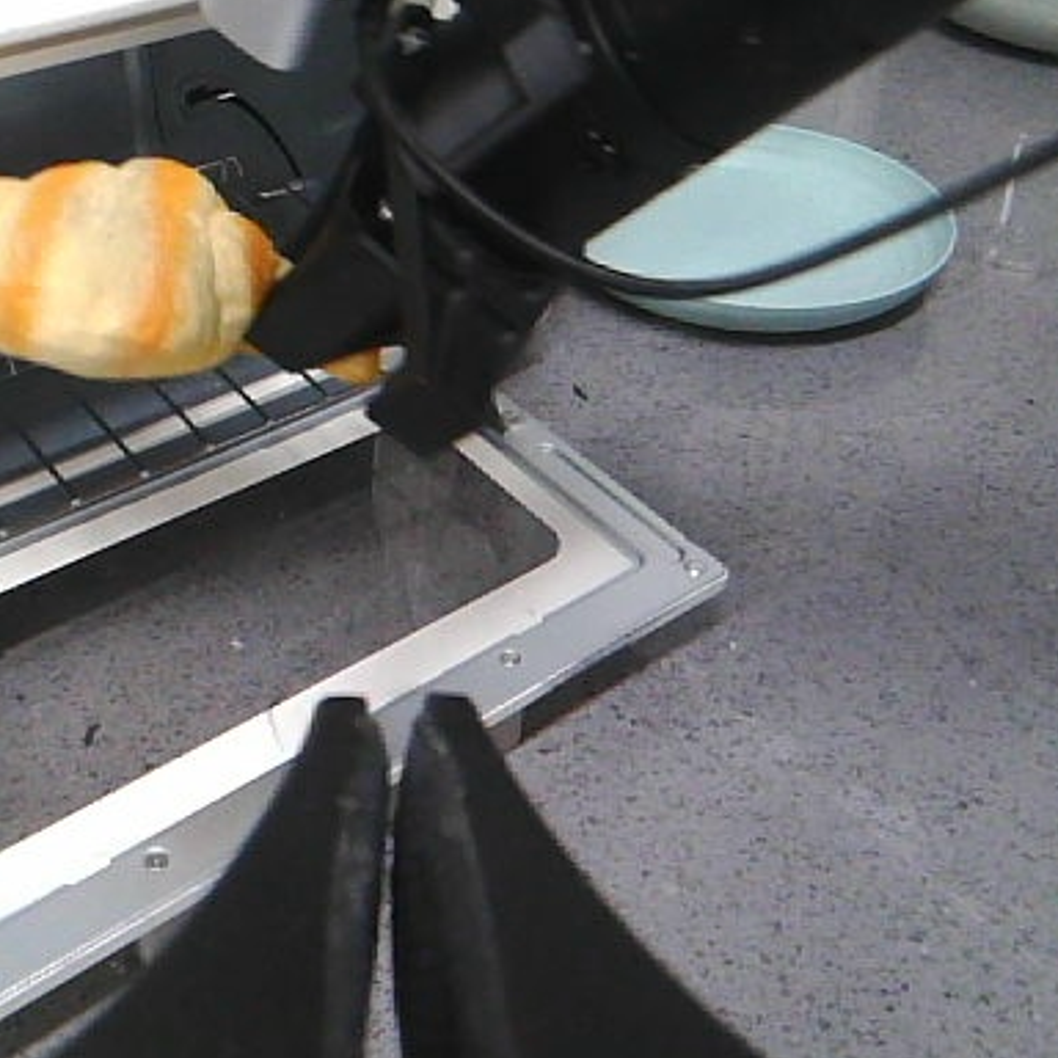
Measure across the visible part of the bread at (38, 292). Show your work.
Real size ~ 5.2 cm
Opposite edges: (38, 174), (38, 362)
Size in pixels = 362 - 174 = 188 px
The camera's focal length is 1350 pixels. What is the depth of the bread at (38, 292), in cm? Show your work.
Distance from the camera = focal length * real size / size in pixels = 1350 * 5.2 / 188 = 37.3 cm
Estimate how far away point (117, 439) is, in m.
0.467
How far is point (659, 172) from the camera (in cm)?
29.3
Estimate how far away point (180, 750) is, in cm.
41.9
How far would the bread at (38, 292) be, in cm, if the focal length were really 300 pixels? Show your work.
Distance from the camera = focal length * real size / size in pixels = 300 * 5.2 / 188 = 8.3 cm
